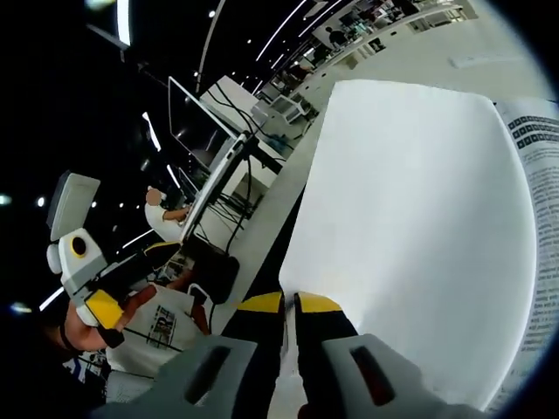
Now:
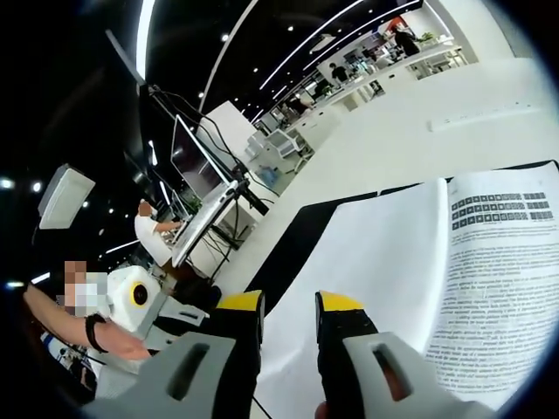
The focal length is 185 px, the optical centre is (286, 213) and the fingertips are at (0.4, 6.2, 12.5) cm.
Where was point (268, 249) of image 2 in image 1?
[288, 207]
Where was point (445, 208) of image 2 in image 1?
[503, 126]
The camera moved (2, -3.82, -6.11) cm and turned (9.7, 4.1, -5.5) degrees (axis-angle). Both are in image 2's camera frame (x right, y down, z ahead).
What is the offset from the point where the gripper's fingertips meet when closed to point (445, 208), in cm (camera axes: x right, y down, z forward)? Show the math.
Match in image 1: (503, 126)
Lens distortion: too large to triangulate
Estimated depth ≈ 13.3 cm
Right of the camera ≈ 15.8 cm
Down from the camera ≈ -0.5 cm
From the fingertips = (right, down, depth) - fingertips = (15.8, -0.5, 13.3) - (0.4, 6.2, 12.5) = (15.4, -6.7, 0.8) cm
Between the fingers? no
